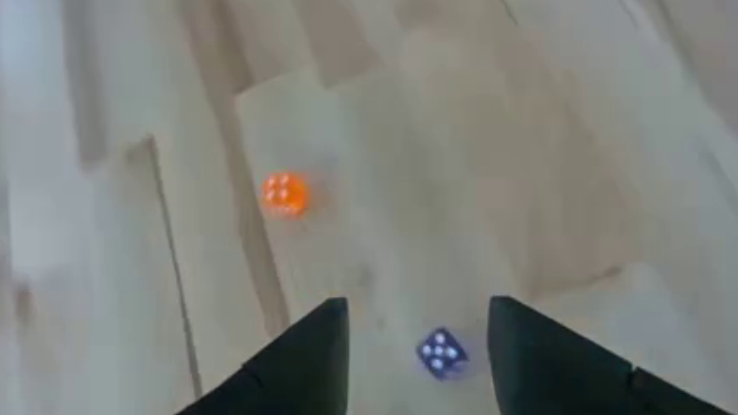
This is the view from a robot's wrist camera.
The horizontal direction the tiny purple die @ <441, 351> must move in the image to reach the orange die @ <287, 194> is left.
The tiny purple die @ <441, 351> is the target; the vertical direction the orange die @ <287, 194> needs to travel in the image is down.
